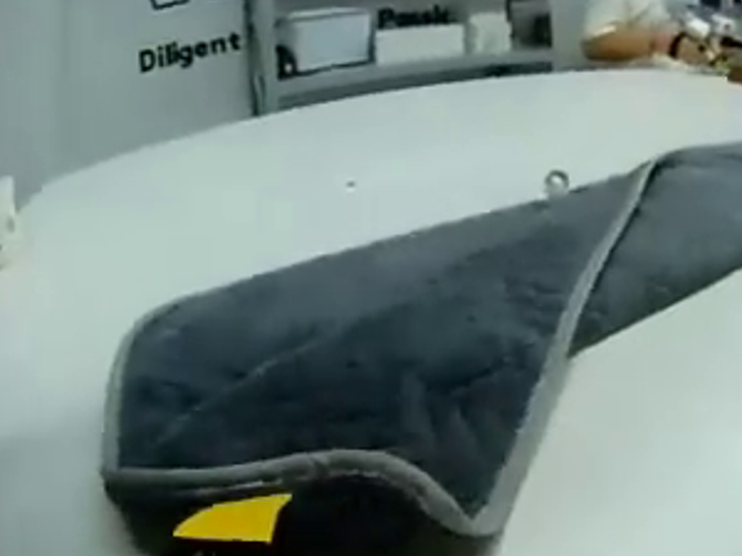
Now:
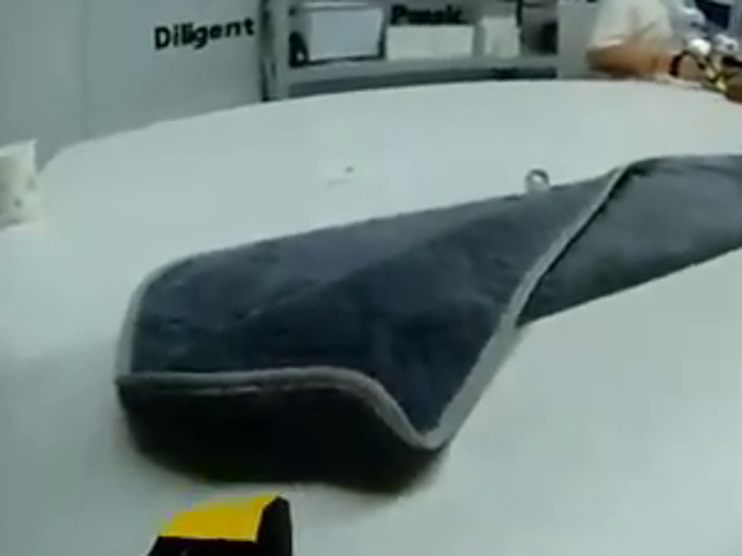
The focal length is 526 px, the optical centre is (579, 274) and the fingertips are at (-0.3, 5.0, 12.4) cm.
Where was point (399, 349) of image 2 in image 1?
[433, 406]
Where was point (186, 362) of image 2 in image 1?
[181, 446]
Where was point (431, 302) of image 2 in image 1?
[465, 341]
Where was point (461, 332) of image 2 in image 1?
[504, 376]
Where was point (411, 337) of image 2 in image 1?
[446, 389]
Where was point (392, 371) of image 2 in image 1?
[428, 439]
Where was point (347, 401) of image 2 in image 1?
[379, 489]
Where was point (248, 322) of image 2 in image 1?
[251, 383]
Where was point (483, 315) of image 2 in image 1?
[527, 352]
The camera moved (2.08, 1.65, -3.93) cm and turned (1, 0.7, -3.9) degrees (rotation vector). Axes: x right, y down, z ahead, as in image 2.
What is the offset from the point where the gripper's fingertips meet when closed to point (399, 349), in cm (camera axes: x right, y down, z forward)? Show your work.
Match in image 1: (433, 406)
Lens distortion: small
With the camera's turn undone = (433, 406) rotated by (-1, -0.7, 3.9) degrees = (416, 406)
Shift in y = 406 - 349 = 57 px
Pixels from centre = 406 - 274 = 132 px
Depth = (focal length * move down - pixels from centre * move ahead) / shift = (526 * 1.65 - 132 * (-3.93)) / 57 = (867.9 - (-518.76)) / 57 = 1386.66 / 57 = 24.3 cm
Right of the camera ~ -8.8 cm
Down from the camera ~ 3.7 cm
From the fingertips = (right, down, depth) - fingertips = (-8.8, 3.7, 24.3) - (-0.3, 5.0, 12.4) = (-8.5, -1.3, 11.9) cm
If I closed now, would that point be between the fingertips? no
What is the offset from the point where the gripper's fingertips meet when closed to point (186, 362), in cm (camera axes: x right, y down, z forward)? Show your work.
Match in image 1: (181, 446)
Lens distortion: too large to triangulate
Estimated depth ~ 20.8 cm
Right of the camera ~ -19.8 cm
Down from the camera ~ 4.4 cm
From the fingertips = (right, down, depth) - fingertips = (-19.8, 4.4, 20.8) - (-0.3, 5.0, 12.4) = (-19.5, -0.6, 8.4) cm
If I closed now, would that point be between the fingertips? no
